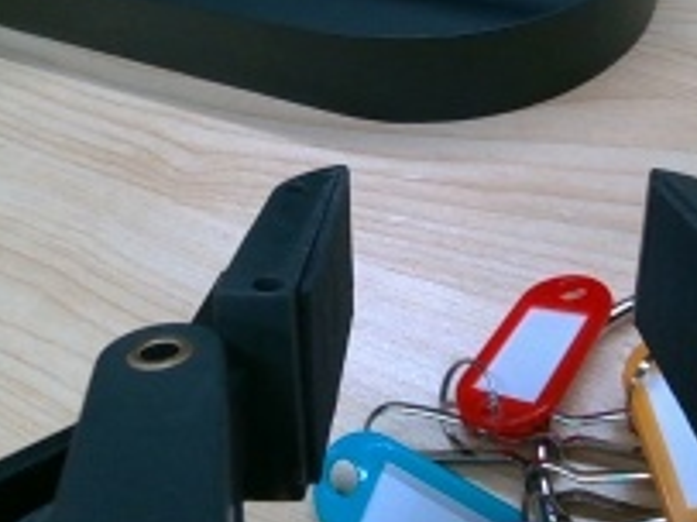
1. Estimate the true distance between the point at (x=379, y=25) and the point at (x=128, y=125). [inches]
3.4 in
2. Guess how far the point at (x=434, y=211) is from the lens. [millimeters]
194 mm
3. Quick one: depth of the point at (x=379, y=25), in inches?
9.8 in
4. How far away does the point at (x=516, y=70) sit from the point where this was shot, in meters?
0.201 m
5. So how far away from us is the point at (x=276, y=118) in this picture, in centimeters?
22.8 cm
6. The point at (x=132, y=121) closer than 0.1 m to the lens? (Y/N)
N
